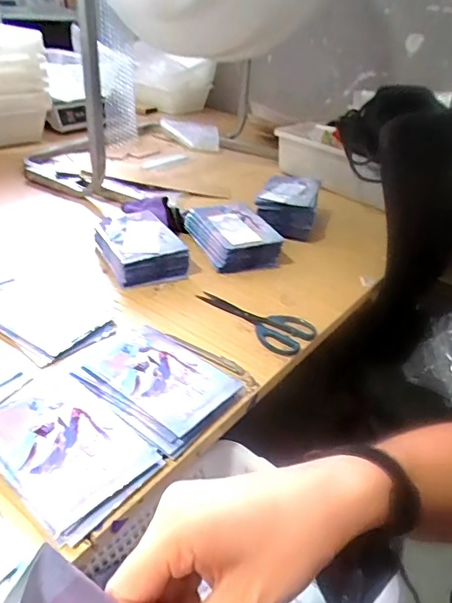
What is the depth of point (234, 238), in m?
0.888
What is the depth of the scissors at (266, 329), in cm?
74.7
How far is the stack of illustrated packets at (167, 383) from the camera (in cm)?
60.3
